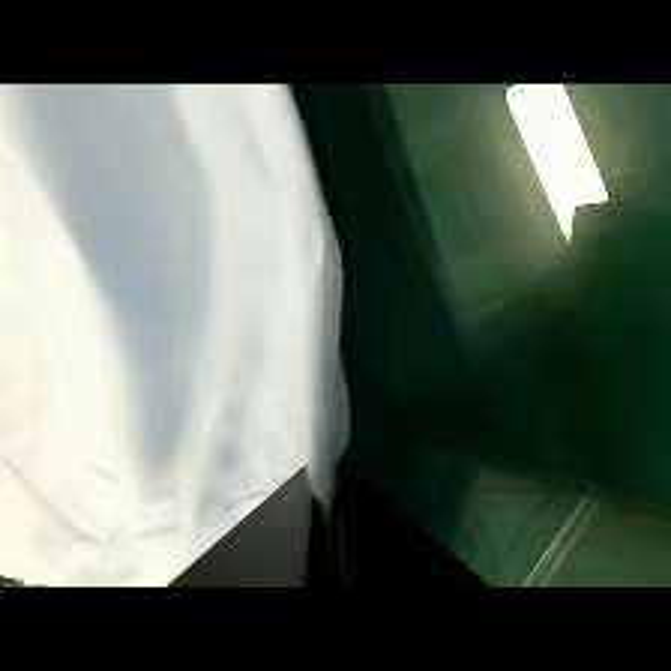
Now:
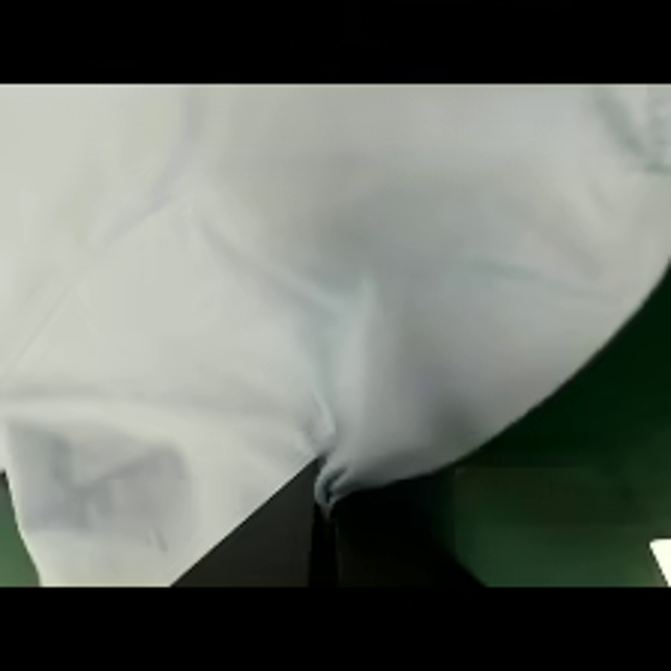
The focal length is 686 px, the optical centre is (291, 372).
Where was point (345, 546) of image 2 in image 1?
on the gripper
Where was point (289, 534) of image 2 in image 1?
on the gripper
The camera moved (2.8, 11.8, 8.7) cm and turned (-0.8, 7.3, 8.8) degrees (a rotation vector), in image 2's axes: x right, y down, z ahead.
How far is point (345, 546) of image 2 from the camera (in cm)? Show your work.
Match in image 1: it moves with the camera, so can't triangulate
Depth by eye ≈ 11.9 cm
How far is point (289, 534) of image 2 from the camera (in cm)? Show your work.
Match in image 1: it moves with the camera, so can't triangulate
Depth by eye ≈ 12.3 cm
